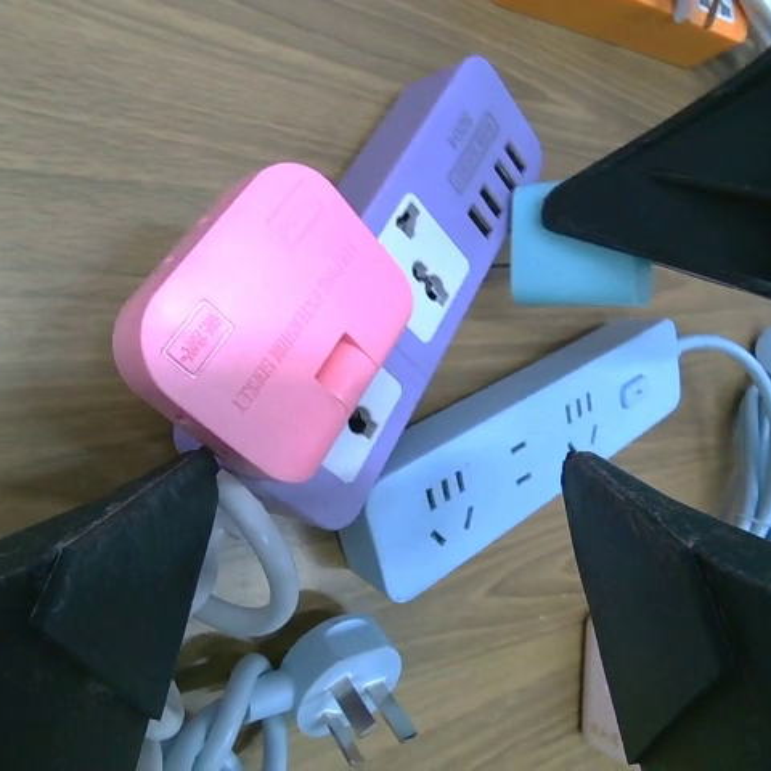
How far are the gripper fingertips from the purple power strip at (x=455, y=145)?
[A] 11.1 cm [B] 6.0 cm [C] 20.6 cm
A
